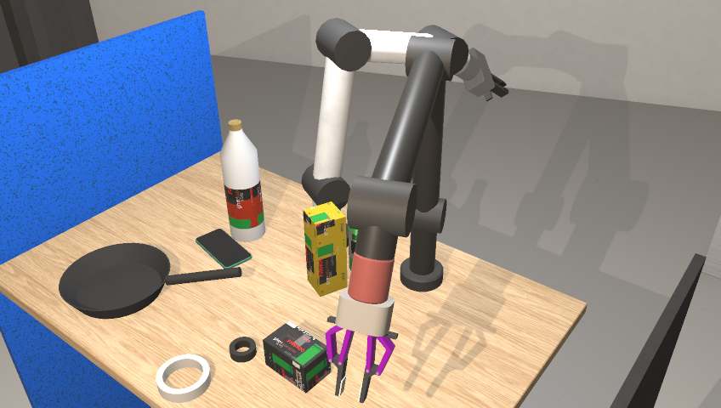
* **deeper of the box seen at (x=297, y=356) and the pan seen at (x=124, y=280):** the pan
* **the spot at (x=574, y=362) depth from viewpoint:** 2.35 metres
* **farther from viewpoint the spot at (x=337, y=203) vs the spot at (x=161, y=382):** the spot at (x=337, y=203)
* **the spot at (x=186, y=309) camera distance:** 1.45 metres
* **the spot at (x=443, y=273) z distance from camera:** 1.55 metres
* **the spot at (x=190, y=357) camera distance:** 1.30 metres
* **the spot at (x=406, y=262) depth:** 1.53 metres
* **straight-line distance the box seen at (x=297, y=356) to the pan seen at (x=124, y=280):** 0.53 metres
